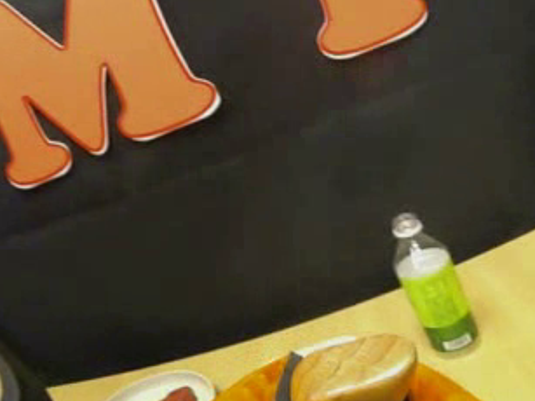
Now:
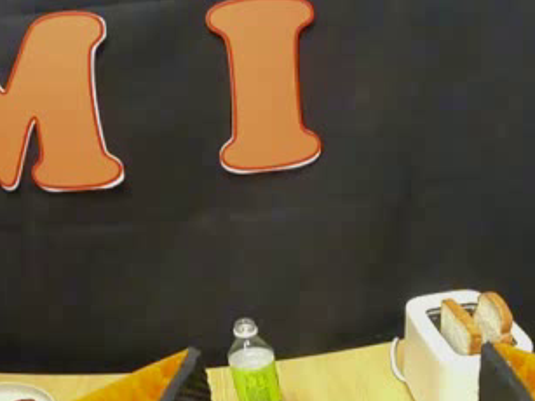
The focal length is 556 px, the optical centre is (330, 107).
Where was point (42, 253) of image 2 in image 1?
[155, 216]
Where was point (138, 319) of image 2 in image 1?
[281, 261]
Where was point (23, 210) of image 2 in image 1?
[121, 173]
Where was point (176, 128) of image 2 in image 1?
[261, 28]
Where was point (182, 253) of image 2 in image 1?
[311, 172]
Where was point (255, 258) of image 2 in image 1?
[390, 152]
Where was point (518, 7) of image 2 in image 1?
out of view
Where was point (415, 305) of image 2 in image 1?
out of view
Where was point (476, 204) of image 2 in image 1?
out of view
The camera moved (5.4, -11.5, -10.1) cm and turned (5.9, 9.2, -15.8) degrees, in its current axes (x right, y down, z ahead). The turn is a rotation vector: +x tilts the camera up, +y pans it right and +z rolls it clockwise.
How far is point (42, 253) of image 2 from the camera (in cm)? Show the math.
In image 1: (155, 216)
Lens distortion: too large to triangulate
Depth ~ 80.9 cm
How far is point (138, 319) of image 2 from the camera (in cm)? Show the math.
In image 1: (281, 261)
Lens distortion: too large to triangulate
Depth ~ 85.5 cm
